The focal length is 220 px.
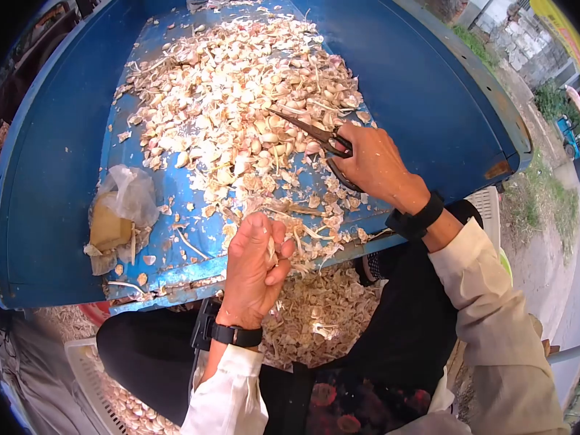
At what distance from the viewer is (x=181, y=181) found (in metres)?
0.355

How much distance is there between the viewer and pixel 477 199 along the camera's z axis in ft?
2.034

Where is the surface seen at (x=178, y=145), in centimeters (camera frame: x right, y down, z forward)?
(-20.3, -13.2, 35.6)

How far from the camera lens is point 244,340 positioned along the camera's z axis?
0.737 feet

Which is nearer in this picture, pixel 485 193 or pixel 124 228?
pixel 124 228

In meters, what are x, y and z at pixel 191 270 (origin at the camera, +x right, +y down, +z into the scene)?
(-0.154, 0.080, 0.314)

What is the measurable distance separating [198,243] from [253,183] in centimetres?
12.7

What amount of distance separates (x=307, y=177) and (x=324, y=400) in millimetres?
377

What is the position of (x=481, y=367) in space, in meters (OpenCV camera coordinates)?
(0.213, 0.165, 0.132)

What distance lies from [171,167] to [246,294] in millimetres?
280

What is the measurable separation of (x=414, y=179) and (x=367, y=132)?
0.256 feet

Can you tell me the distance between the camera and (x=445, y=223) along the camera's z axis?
20.7 cm

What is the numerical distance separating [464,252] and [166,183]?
18.12 inches

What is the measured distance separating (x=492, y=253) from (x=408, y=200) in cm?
13.5

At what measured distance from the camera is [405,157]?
362 mm

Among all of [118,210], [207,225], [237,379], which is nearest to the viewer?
[237,379]

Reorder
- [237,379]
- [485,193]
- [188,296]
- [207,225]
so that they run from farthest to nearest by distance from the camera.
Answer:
[485,193] > [207,225] > [188,296] > [237,379]

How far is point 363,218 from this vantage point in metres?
0.360

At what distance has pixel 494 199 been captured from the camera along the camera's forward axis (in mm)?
546

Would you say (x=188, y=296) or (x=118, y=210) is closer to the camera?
(x=118, y=210)

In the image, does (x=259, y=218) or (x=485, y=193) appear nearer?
(x=259, y=218)

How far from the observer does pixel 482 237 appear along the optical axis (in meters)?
0.192

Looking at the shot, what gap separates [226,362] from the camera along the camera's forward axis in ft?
0.659
